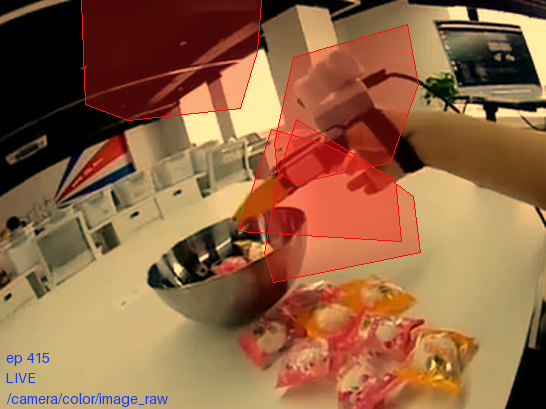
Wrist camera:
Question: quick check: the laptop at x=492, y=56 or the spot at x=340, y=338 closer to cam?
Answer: spot at x=340, y=338

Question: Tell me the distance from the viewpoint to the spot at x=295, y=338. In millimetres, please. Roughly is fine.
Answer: 287

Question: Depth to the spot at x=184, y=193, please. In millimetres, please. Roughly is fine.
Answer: 2637

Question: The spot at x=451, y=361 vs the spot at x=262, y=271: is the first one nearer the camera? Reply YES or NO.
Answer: YES

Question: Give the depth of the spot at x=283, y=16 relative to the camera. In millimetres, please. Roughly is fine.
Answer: 4070

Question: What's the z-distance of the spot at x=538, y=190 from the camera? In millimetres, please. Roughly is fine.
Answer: 241

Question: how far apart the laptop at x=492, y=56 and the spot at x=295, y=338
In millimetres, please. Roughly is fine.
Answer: 959

